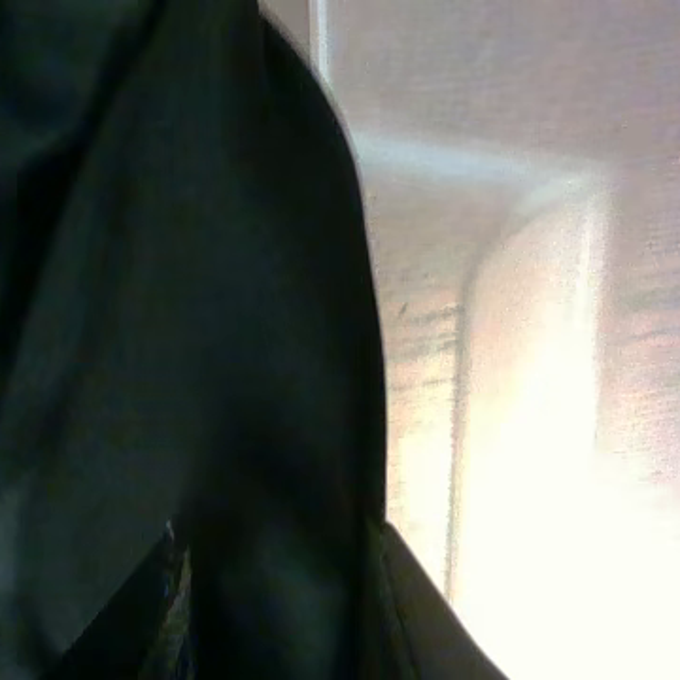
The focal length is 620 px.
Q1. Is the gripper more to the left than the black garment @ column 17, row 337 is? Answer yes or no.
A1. No.

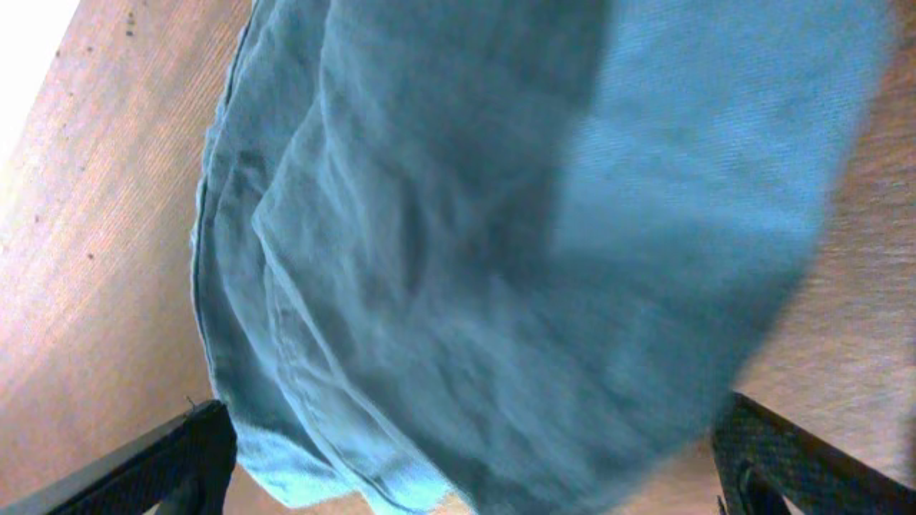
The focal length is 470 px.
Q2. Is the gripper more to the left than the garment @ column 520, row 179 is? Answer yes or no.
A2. Yes.

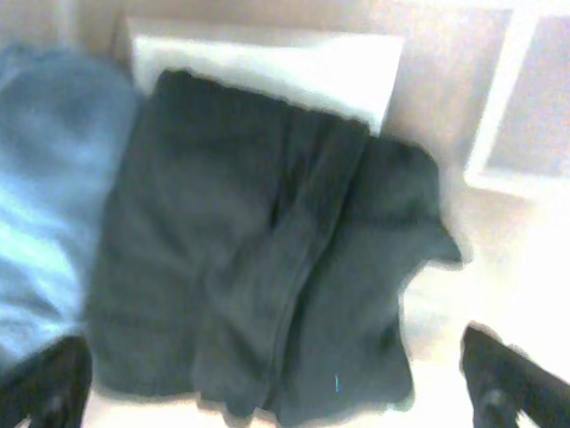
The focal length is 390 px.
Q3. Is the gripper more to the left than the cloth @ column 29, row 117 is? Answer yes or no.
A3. No.

